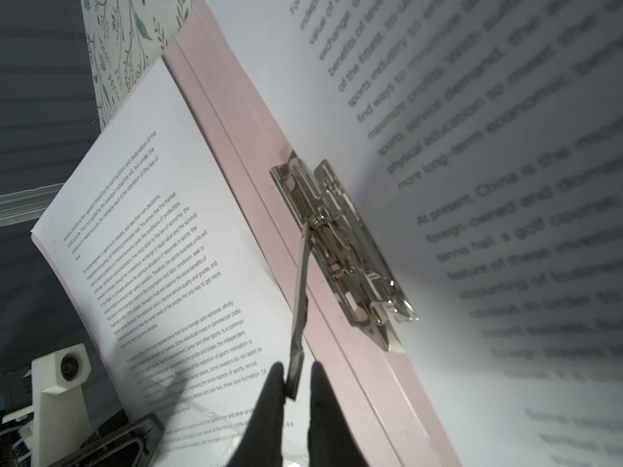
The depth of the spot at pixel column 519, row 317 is 3.2 inches.
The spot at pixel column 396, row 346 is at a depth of 4.6 inches.
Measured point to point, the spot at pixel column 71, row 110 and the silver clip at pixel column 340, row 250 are 24.0 inches apart.
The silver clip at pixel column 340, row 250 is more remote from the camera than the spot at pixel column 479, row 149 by 1.7 inches.
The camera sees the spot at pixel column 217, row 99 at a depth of 5.9 inches.
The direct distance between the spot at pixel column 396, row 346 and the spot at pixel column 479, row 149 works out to 3.2 inches.
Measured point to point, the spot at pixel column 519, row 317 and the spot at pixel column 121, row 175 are 9.1 inches apart.
